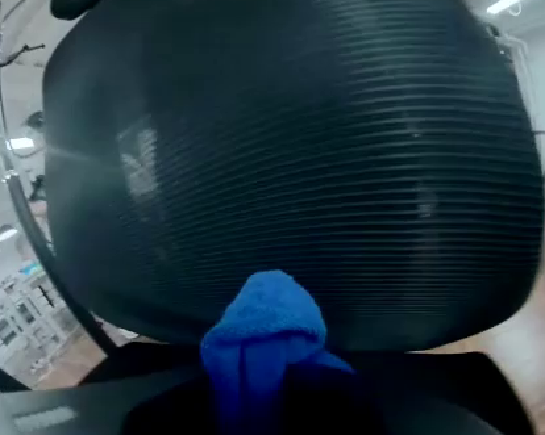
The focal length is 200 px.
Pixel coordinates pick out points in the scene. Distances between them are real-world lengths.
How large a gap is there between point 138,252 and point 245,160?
0.118 metres

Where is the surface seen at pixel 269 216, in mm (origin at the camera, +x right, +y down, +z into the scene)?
(-2, -1, 107)

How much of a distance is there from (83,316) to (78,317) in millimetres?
17

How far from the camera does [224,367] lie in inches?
2.59

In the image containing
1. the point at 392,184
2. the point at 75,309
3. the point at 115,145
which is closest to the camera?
the point at 392,184

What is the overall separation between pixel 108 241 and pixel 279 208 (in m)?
0.156

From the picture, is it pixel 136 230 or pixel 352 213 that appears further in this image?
pixel 136 230

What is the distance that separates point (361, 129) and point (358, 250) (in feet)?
0.193

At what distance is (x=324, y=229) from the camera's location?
0.102 metres

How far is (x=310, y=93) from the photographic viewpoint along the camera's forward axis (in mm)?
84

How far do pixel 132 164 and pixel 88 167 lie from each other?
0.190 ft

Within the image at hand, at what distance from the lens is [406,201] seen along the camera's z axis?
0.087 metres

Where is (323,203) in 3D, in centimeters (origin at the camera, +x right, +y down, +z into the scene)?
(2.5, -0.7, 9.8)

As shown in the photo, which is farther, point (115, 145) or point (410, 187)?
point (115, 145)

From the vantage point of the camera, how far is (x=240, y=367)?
6.7 centimetres

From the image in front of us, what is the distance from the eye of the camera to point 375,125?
0.267ft

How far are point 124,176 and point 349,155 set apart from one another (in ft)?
0.462

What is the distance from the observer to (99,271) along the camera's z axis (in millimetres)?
166

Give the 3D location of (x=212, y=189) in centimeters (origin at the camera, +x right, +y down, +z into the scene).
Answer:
(-3.3, -1.6, 11.0)

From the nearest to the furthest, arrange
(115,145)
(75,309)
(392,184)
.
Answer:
(392,184), (115,145), (75,309)

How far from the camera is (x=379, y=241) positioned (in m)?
0.096

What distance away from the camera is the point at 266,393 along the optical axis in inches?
2.52

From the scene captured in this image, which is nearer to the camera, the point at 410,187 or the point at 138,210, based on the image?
the point at 410,187
